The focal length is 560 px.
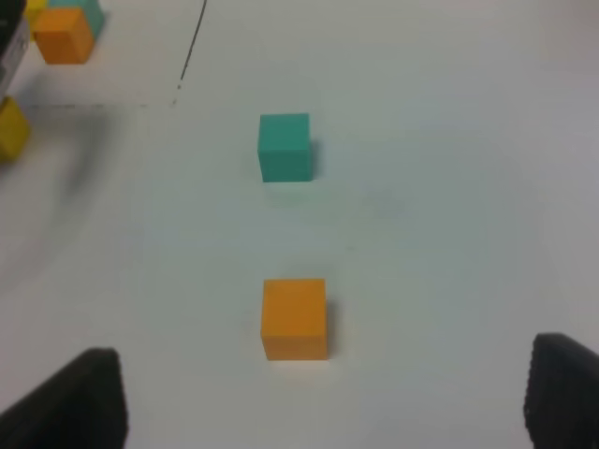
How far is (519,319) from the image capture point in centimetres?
38.1

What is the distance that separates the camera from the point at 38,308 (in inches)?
16.05

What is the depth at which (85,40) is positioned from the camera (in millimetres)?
593

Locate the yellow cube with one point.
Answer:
(10,131)

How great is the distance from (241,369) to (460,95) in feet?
1.076

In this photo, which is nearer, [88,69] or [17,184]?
[17,184]

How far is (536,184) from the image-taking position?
45.5 cm

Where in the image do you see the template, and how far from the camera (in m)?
(65, 38), 0.568 m

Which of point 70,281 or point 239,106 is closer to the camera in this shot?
point 70,281

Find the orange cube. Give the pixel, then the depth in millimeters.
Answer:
(295, 319), 348 millimeters

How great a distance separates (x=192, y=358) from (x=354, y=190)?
187mm

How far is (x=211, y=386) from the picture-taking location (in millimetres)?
363

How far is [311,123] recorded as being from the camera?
517mm

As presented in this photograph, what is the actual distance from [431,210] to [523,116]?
0.142 m

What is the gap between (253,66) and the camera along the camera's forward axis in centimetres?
57.5

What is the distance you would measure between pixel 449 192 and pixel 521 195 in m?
0.055

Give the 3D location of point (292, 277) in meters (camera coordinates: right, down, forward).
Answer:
(-0.004, 0.036, 0.413)

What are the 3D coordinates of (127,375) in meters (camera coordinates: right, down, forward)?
(-0.111, 0.096, 0.371)

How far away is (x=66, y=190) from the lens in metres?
0.480
